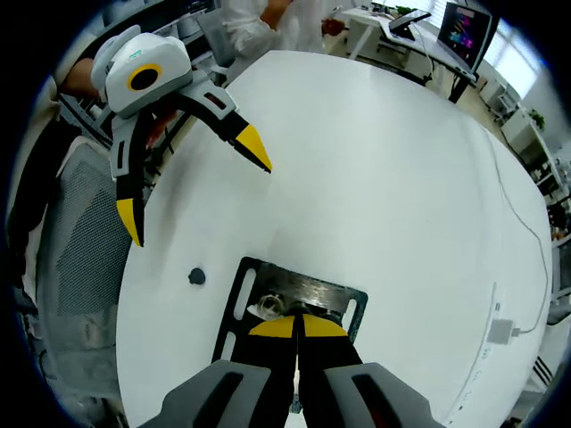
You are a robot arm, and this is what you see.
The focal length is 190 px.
Of the point at x=372, y=238 and the point at x=432, y=156, the lower depth value goes to the point at x=372, y=238.
The range from the camera to the point at x=190, y=254 is 192mm.
From the lens, the point at x=404, y=242 is about 190mm away.
The camera's distance to the point at x=444, y=174 comes out to 215mm.
